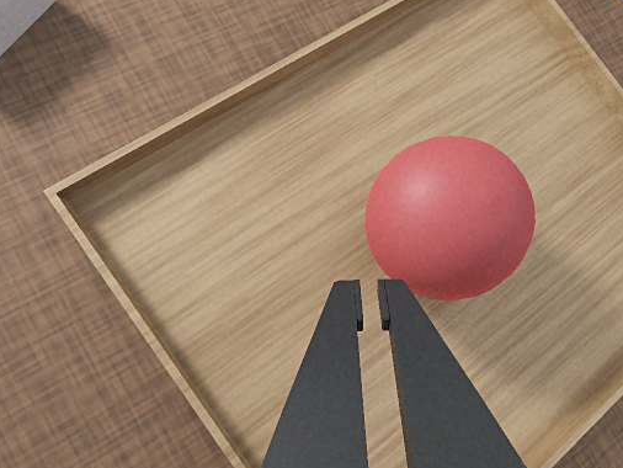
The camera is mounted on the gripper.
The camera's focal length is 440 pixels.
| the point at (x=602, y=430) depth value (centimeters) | 20.5 |
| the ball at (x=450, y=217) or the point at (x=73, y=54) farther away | point at (x=73, y=54) |
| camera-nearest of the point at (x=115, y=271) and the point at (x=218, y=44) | point at (x=115, y=271) |
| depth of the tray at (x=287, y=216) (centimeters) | 20.4 |
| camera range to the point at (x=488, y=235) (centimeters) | 14.6 |
